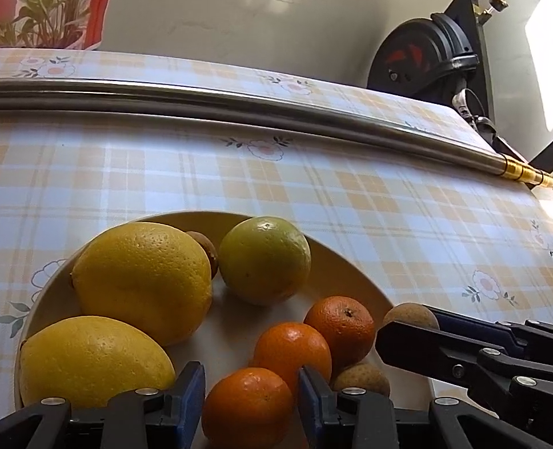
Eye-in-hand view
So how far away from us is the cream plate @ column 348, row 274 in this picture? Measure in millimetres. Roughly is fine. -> 242 mm
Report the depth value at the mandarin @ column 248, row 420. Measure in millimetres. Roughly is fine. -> 132 mm
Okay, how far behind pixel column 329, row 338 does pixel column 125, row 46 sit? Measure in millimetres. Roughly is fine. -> 1064 mm
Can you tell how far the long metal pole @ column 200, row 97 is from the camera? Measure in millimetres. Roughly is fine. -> 342 mm
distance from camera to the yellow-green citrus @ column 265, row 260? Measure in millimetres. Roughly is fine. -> 206 mm
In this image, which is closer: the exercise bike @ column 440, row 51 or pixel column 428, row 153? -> pixel column 428, row 153
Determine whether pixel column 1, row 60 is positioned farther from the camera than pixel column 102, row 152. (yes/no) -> yes
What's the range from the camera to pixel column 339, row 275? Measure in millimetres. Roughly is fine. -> 243 mm
